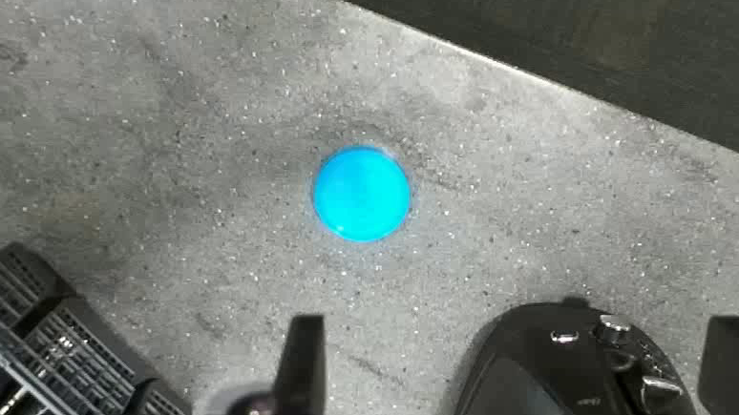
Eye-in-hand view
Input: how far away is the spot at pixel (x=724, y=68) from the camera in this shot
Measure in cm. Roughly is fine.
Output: 158
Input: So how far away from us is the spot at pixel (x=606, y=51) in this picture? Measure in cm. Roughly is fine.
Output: 157
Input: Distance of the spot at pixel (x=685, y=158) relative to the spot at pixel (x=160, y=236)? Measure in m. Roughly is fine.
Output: 0.42
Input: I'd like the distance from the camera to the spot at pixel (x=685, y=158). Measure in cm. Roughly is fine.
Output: 55
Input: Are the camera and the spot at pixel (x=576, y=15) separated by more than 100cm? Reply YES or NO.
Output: YES.
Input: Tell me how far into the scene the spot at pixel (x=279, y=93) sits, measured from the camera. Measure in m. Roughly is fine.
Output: 0.53
